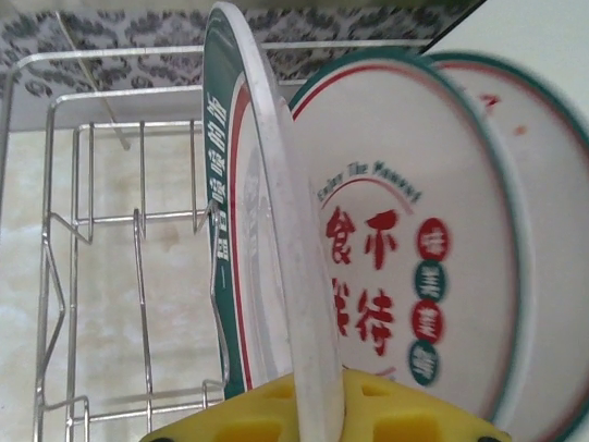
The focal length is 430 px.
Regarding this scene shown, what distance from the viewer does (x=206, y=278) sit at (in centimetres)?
27.4

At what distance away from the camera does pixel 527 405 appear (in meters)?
0.14

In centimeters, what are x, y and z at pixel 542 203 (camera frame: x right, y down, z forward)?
(8.5, -0.6, 14.3)

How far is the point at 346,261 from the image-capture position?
19.5 cm

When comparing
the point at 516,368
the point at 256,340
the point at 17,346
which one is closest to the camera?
the point at 516,368

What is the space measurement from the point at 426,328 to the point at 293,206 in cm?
10.9

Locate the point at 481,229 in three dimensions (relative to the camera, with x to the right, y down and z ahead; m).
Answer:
(0.059, 0.003, 0.131)

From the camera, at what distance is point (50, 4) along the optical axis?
202 millimetres

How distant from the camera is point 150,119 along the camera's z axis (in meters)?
0.29

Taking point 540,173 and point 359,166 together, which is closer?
point 540,173

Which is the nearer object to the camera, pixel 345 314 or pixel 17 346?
pixel 345 314

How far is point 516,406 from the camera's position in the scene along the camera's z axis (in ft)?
0.48

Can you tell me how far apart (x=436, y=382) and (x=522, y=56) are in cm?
13.2

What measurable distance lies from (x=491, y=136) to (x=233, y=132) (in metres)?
0.08

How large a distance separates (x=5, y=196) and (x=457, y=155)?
10.96 inches

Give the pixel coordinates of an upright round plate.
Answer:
[273,216]

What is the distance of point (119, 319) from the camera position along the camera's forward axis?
0.26m

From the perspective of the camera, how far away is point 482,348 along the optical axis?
126 mm
